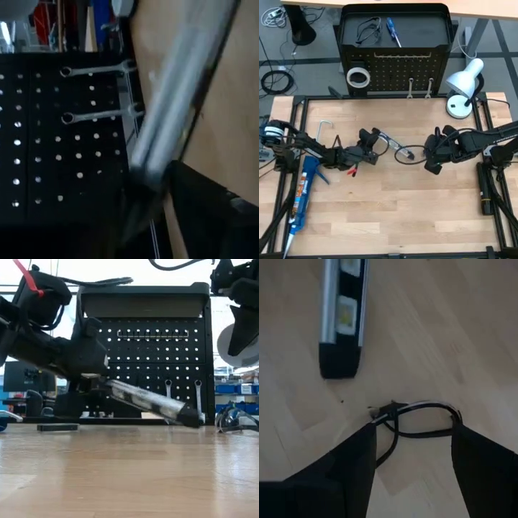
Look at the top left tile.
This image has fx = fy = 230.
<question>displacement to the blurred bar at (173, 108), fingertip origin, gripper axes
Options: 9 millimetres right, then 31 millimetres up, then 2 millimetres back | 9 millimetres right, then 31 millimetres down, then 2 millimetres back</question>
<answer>9 millimetres right, then 31 millimetres up, then 2 millimetres back</answer>
